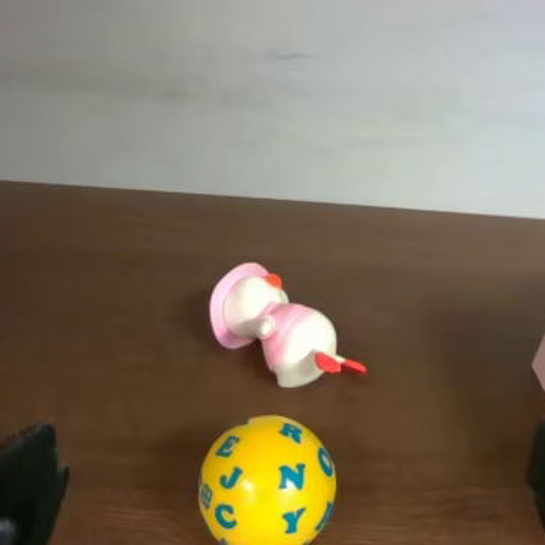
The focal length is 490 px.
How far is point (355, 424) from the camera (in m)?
0.32
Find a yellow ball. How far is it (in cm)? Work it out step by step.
Position in the image: (267, 477)
Edges: (200, 480), (335, 480)
Span in pixels = 335 - 200 = 135 px
Real span ~ 6.5 cm
Depth = focal length * real span / span in pixels = 490 * 6.5 / 135 = 23.6 cm
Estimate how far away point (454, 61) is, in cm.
53.9
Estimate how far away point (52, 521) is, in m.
0.09
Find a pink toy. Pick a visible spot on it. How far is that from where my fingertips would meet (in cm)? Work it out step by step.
Where the fingertips would meet: pixel (296, 447), depth ~ 9.5 cm
Pink toy: pixel (255, 312), depth ~ 35.0 cm
Ahead = object depth - fingertip depth = 35.0 - 9.5 = 25.5 cm
Right of the fingertips ~ -3.2 cm
Down from the fingertips ~ -0.6 cm
Straight-line distance = sqrt(ahead**2 + right**2 + down**2) = sqrt(25.5**2 + (-3.2)**2 + (-0.6)**2) = 25.7 cm
